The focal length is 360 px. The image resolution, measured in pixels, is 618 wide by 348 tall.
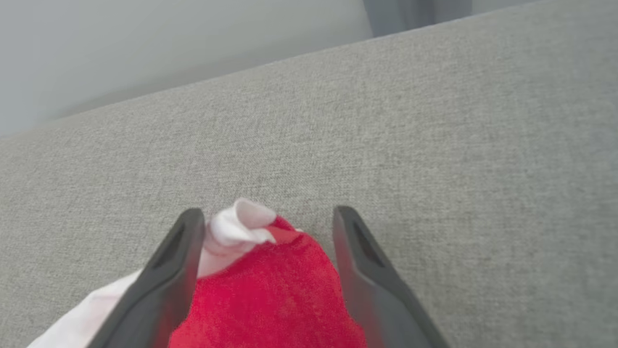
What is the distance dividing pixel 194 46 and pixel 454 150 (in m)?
0.428

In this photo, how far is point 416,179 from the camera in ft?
0.453

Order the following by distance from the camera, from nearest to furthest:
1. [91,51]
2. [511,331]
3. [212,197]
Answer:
[511,331] → [212,197] → [91,51]

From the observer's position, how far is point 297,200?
152 mm

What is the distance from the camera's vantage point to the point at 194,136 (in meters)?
0.198

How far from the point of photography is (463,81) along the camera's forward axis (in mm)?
151

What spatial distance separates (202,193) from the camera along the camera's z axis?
0.173 meters

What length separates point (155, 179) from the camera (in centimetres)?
19.1

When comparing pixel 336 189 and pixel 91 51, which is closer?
pixel 336 189

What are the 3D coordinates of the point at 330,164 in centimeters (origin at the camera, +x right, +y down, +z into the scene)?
(0.9, -0.4, 15.5)

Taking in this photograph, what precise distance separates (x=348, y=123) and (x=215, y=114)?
3.19 inches

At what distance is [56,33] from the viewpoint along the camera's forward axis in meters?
0.442

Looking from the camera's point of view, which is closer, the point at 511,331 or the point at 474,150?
the point at 511,331

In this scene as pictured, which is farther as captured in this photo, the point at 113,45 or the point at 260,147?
the point at 113,45

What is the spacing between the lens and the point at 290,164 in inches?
6.41

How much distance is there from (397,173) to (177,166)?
117mm

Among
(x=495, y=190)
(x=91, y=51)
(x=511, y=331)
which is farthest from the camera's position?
(x=91, y=51)

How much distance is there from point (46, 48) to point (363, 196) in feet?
1.759

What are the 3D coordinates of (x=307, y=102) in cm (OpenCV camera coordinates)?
(-0.1, -3.5, 17.9)

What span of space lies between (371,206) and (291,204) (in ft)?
0.110

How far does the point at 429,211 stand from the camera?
130 mm

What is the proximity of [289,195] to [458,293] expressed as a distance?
7.3 centimetres

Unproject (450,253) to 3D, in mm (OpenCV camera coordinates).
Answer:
(45, 26, 121)
